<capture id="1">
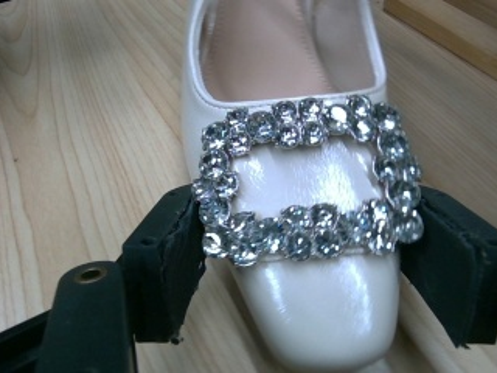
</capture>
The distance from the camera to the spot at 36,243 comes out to 5.2 inches.
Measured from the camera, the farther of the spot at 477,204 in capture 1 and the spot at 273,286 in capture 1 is the spot at 477,204 in capture 1.
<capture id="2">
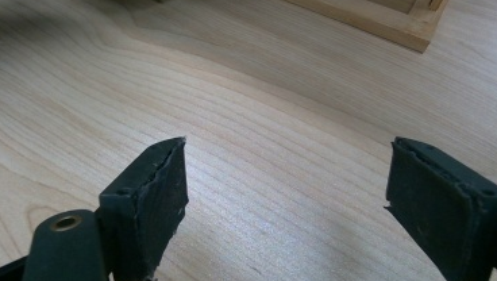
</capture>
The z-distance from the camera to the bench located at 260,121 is 6.1 inches.
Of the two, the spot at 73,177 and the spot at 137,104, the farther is the spot at 137,104.
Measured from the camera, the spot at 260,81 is 6.7 inches away.
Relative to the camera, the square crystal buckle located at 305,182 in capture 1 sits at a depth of 3.2 inches.
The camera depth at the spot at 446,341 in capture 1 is 3.7 inches.
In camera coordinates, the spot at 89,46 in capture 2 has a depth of 7.4 inches.
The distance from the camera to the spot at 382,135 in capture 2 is 5.8 inches.
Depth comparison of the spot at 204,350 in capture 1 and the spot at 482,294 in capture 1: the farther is the spot at 204,350 in capture 1.
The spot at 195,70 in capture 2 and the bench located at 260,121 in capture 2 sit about 2.1 inches from each other.
